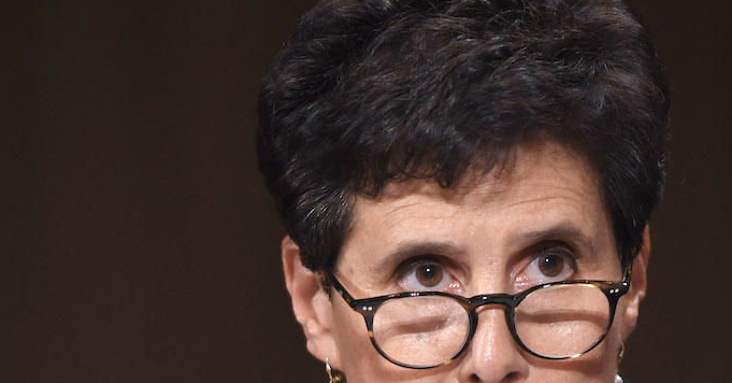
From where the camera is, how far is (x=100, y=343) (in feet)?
21.0

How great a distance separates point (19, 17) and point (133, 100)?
14.5 inches

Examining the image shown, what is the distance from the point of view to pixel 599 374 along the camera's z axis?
2.87 m

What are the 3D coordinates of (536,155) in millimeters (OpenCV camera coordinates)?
(195, -41, 2777)

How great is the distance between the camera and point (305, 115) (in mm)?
2971

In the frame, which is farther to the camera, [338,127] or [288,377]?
[288,377]

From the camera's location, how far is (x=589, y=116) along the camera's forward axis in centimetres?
280

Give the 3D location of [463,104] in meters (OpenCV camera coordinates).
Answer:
(0.11, -0.10, 2.72)

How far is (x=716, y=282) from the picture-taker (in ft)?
20.5

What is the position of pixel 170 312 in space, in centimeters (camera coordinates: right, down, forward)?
(-52, 32, 648)

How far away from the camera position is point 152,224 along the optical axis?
649 cm

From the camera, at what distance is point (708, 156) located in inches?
247

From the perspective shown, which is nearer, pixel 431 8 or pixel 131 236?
pixel 431 8

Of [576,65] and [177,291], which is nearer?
[576,65]

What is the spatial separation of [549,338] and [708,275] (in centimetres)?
352

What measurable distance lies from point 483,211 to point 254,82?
382cm

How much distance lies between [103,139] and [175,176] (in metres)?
0.22

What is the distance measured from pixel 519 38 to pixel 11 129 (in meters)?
3.75

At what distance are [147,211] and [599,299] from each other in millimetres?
3741

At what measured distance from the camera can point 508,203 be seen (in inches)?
108

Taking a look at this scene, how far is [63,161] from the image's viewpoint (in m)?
6.42
